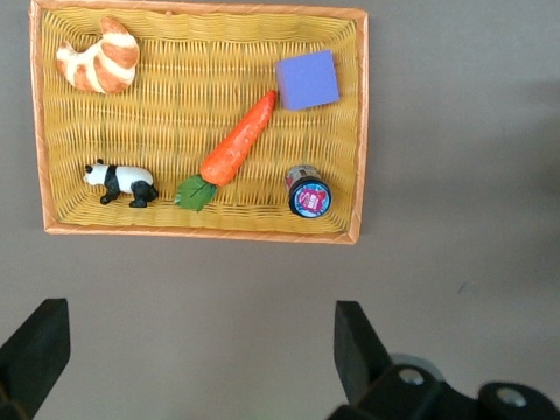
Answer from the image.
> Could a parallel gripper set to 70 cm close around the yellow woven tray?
yes
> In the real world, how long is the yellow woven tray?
39.9 cm
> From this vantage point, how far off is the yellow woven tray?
58.6 cm
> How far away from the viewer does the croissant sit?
54.3 cm
